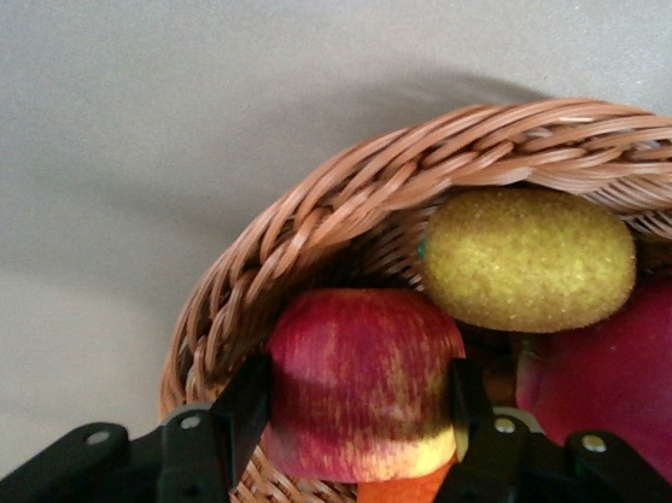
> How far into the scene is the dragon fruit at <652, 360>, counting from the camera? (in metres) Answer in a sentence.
Looking through the camera, the dragon fruit at <652, 360> is about 0.131 m away.
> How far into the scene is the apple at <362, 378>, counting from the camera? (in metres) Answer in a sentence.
Looking through the camera, the apple at <362, 378> is about 0.136 m away.
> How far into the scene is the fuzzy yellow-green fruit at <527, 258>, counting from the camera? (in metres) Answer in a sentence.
Looking through the camera, the fuzzy yellow-green fruit at <527, 258> is about 0.130 m away.
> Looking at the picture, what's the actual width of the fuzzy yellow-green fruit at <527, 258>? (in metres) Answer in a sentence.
To fit around the fuzzy yellow-green fruit at <527, 258>, the fingers should spread 0.043 m.
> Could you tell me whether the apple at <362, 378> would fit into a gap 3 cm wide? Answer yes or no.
no
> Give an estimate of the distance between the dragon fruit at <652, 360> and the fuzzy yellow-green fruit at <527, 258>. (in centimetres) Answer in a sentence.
distance from the dragon fruit at <652, 360> to the fuzzy yellow-green fruit at <527, 258> is roughly 4.6 cm
